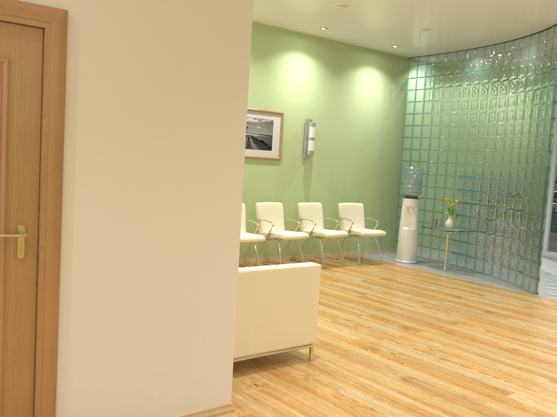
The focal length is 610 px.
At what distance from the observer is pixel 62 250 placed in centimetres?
289

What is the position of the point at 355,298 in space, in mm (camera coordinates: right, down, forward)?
(865, 1007, 6829)

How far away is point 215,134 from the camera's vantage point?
3353 mm

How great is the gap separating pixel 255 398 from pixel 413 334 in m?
2.15

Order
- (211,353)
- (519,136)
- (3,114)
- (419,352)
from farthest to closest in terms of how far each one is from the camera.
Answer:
(519,136) → (419,352) → (211,353) → (3,114)

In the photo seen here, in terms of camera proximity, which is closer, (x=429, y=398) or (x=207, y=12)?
(x=207, y=12)

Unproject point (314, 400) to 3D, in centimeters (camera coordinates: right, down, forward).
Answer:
(23, 121, 383)

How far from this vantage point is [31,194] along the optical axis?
2791mm

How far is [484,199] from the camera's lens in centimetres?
896

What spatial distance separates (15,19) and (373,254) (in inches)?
325

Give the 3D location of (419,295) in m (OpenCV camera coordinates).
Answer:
(1.66, 1.03, 7.18)

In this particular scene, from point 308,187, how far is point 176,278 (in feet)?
20.0

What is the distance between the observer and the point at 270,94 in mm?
8638

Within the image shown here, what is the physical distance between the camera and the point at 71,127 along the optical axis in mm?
2864

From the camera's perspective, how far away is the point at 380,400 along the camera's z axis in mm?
3905

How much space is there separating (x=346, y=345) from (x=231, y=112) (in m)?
2.48

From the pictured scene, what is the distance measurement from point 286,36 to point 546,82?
11.6 feet

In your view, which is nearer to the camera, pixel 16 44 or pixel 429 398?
pixel 16 44

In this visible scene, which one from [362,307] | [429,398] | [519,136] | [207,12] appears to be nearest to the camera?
[207,12]

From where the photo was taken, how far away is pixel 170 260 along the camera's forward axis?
10.7 ft

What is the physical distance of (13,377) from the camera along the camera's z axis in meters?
2.82

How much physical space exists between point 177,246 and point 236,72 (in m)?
1.02

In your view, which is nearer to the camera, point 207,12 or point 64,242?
point 64,242
